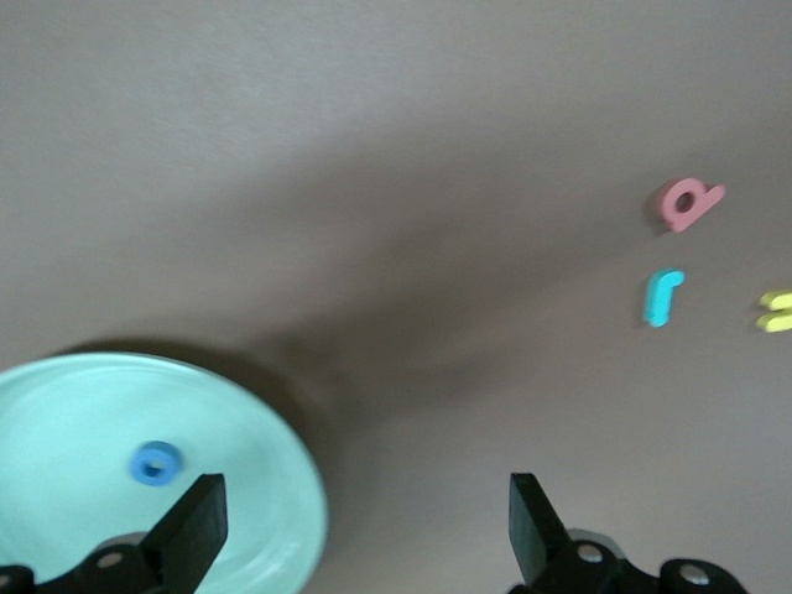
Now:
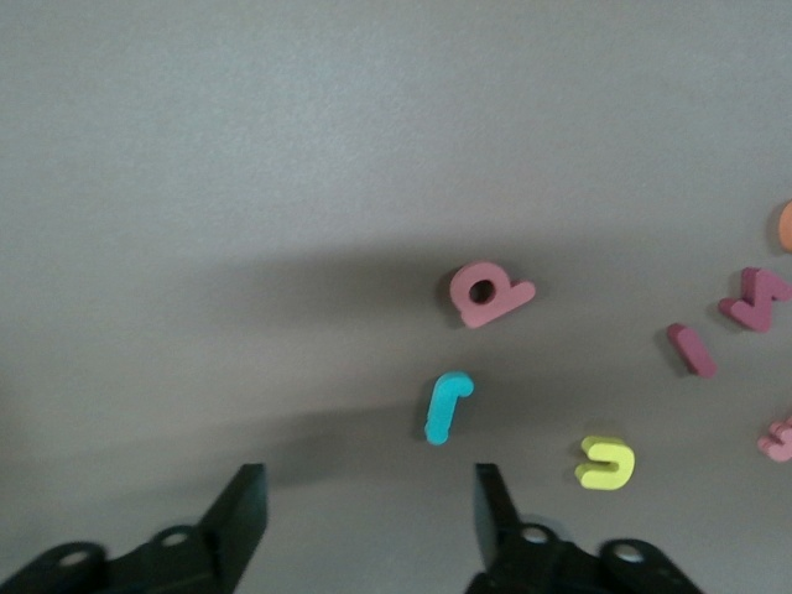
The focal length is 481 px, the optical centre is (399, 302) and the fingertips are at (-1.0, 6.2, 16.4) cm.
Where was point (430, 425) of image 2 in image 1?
[653, 313]
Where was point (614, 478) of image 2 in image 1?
[790, 319]
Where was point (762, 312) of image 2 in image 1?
out of view
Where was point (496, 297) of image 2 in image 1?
[696, 203]
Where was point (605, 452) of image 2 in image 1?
[785, 301]
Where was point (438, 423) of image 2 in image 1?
[659, 310]
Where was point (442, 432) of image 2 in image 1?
[662, 316]
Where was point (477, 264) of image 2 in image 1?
[679, 181]
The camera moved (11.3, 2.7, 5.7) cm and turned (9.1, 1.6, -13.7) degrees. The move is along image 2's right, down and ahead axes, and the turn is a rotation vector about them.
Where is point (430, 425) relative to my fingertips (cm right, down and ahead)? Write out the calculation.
Same point in image 1: (653, 313)
Lens distortion: small
With the camera's turn undone = (653, 313) rotated by (-9.1, -1.6, 13.7) degrees = (623, 449)
Shift in x = 623 - 430 = 193 px
Pixels from centre = 623 - 399 = 224 px
Depth = (focal length * move right - pixels from centre * move ahead) / shift = (481 * 11.3 - 224 * 5.7) / 193 = (5435.3 - 1276.8) / 193 = 4158.5 / 193 = 21.5 cm
Right of the camera = (x - centre x) * depth / focal length = (430 - 399) * 21.5 / 481 = 1.4 cm
Down from the camera = (y - centre y) * depth / focal length = (425 - 302) * 21.5 / 481 = 5.5 cm
Offset = (right, down, depth) - fingertips = (1.4, 5.5, 21.5) - (-1.0, 6.2, 16.4) = (2.4, -0.7, 5.1) cm
Between the fingers? no
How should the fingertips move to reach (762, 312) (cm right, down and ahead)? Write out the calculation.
Same point in image 1: out of view, so can't triangulate
Estimated depth ~ 21.2 cm
Right of the camera ~ 16.2 cm
Down from the camera ~ 0.4 cm
Offset = (right, down, depth) - fingertips = (16.2, 0.4, 21.2) - (-1.0, 6.2, 16.4) = (17.2, -5.8, 4.8) cm
Between the fingers? no
